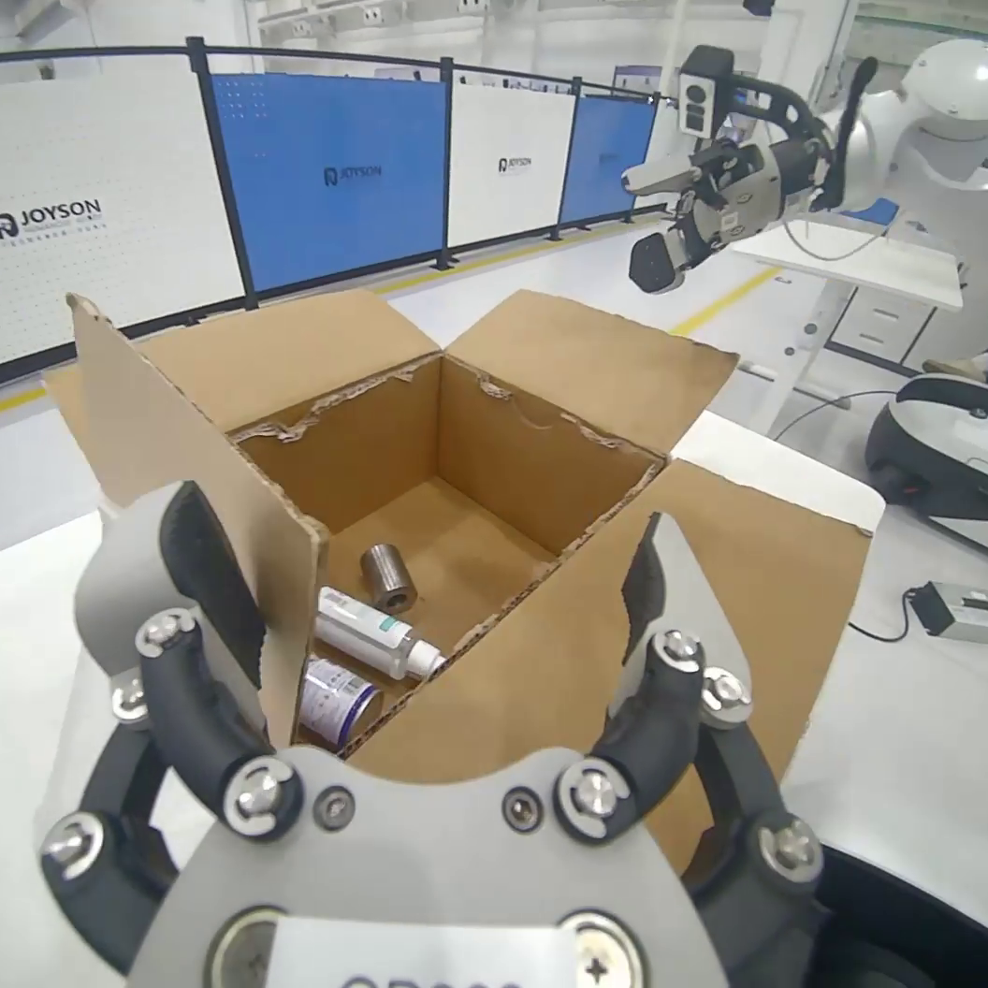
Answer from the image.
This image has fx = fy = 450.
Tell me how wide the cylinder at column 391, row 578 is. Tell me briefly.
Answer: Looks like 1.6 inches.
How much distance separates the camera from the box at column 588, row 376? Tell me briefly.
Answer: About 15.1 inches.
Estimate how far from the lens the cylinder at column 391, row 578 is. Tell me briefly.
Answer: Approximately 15.1 inches.
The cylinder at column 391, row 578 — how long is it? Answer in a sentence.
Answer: That's around 2.5 inches.
